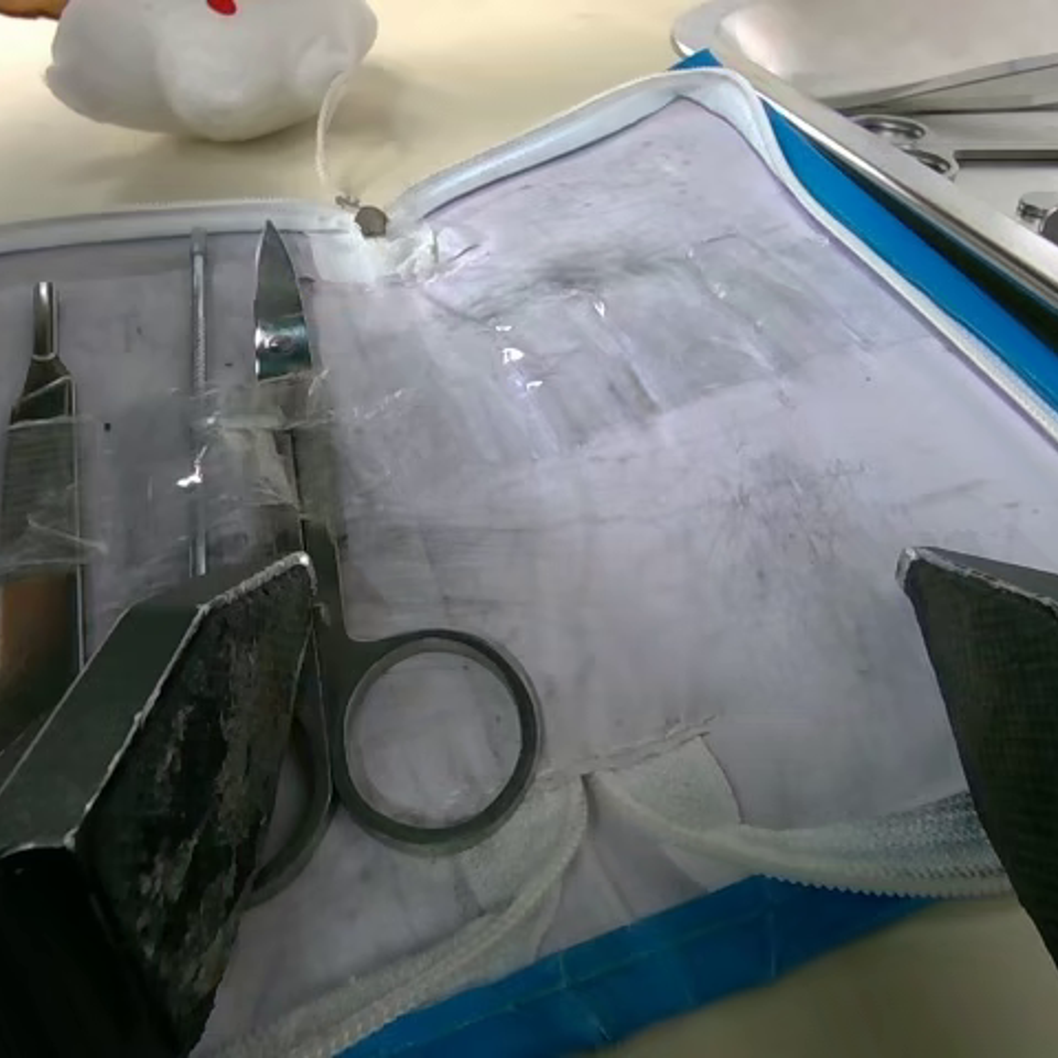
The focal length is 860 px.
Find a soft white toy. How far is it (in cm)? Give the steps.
Location: (217, 54)
Edges: (47, 71), (349, 71)
Size in the image = 349 - 47 = 302 px
True size ~ 7.8 cm
Depth = focal length * true size / size in the image = 860 * 7.8 / 302 = 22.2 cm
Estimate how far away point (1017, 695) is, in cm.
7.8
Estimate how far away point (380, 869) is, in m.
0.088
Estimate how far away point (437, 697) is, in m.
0.103
